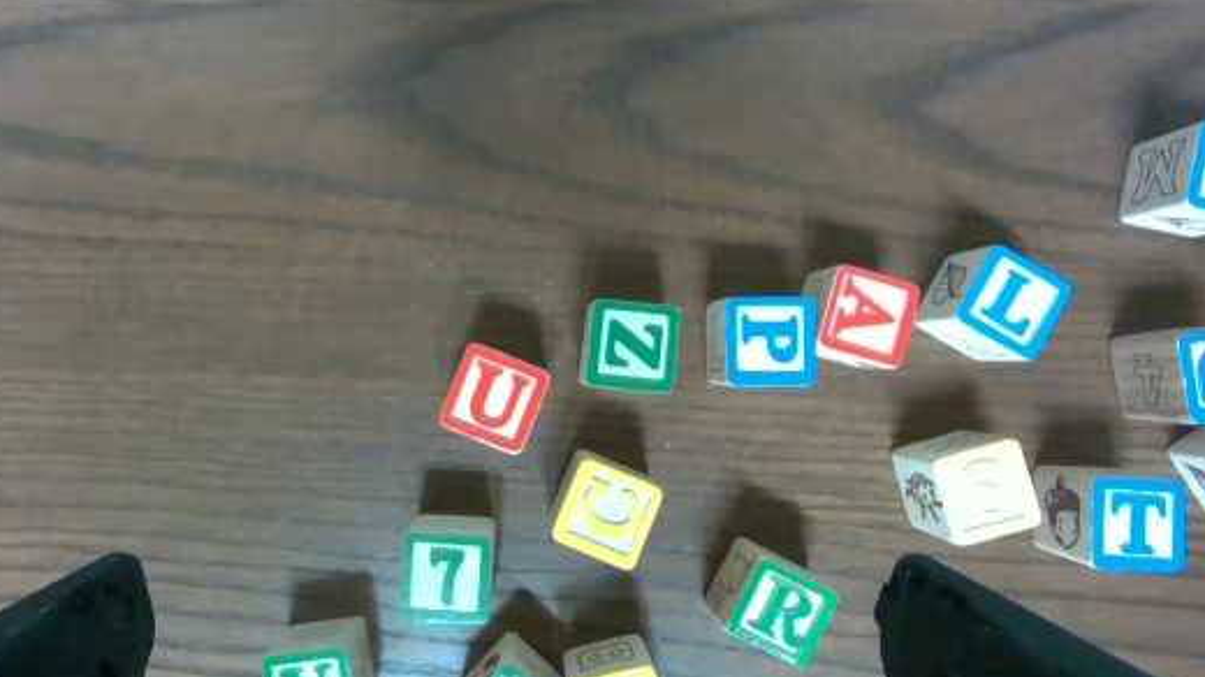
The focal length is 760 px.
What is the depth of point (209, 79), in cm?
29.4
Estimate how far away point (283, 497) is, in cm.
28.6
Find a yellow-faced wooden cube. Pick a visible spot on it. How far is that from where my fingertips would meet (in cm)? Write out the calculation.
Where the fingertips would meet: pixel (499, 599), depth ≈ 9.5 cm
Yellow-faced wooden cube: pixel (608, 501), depth ≈ 25.3 cm
Ahead = object depth − fingertip depth = 25.3 − 9.5 = 15.8 cm
Right of the fingertips ≈ 3.5 cm
Down from the fingertips ≈ 2.3 cm
Total distance = √(ahead² + right² + down²) = √(15.8² + 3.5² + 2.3²) = 16.3 cm
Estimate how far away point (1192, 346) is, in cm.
25.1
